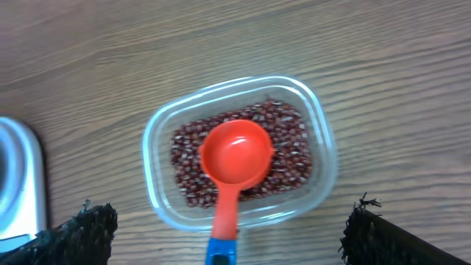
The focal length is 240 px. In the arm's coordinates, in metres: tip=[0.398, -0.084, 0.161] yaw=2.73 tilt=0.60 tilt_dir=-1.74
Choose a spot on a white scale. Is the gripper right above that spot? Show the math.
White scale: at (22, 170)
Going straight down, the gripper lands at: (258, 188)
Offset right in the picture ≈ -0.285 m
Offset up in the picture ≈ 0.016 m
Picture right, in the arm's axes = (cos(yaw), sin(yaw)) = (cos(2.73), sin(2.73)) = (-0.916, 0.400)
Picture up, in the arm's axes = (-sin(yaw), cos(yaw)) = (-0.400, -0.916)
Move = offset right × picture right + offset up × picture up = -0.285 × (-0.916, 0.400) + 0.016 × (-0.400, -0.916) = (0.255, -0.129) m
Target = tip + move = (0.398, -0.084) + (0.255, -0.129) = (0.653, -0.213) m
Length of the move = √(0.255² + (-0.129)²) = 0.286 m
Lined up (within 0.02 m)? 0.286 ≥ 0.02, so no
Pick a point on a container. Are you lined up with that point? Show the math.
Container: at (228, 96)
Going straight down, the gripper lands at: (258, 188)
Offset right in the picture ≈ -0.023 m
Offset up in the picture ≈ 0.084 m
Picture right, in the arm's axes = (cos(yaw), sin(yaw)) = (cos(2.73), sin(2.73)) = (-0.916, 0.400)
Picture up, in the arm's axes = (-sin(yaw), cos(yaw)) = (-0.400, -0.916)
Move = offset right × picture right + offset up × picture up = -0.023 × (-0.916, 0.400) + 0.084 × (-0.400, -0.916) = (-0.013, -0.086) m
Target = tip + move = (0.398, -0.084) + (-0.013, -0.086) = (0.385, -0.170) m
Length of the move = √((-0.013)² + (-0.086)²) = 0.087 m
Lined up (within 0.02 m)? 0.087 ≥ 0.02, so no
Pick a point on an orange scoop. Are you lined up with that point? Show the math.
Orange scoop: at (236, 149)
Going straight down, the gripper lands at: (258, 188)
Offset right in the picture ≈ -0.021 m
Offset up in the picture ≈ 0.039 m
Picture right, in the arm's axes = (cos(yaw), sin(yaw)) = (cos(2.73), sin(2.73)) = (-0.916, 0.400)
Picture up, in the arm's axes = (-sin(yaw), cos(yaw)) = (-0.400, -0.916)
Move = offset right × picture right + offset up × picture up = -0.021 × (-0.916, 0.400) + 0.039 × (-0.400, -0.916) = (0.004, -0.044) m
Target = tip + move = (0.398, -0.084) + (0.004, -0.044) = (0.402, -0.128) m
Length of the move = √(0.004² + (-0.044)²) = 0.044 m
Lined up (within 0.02 m)? 0.044 ≥ 0.02, so no
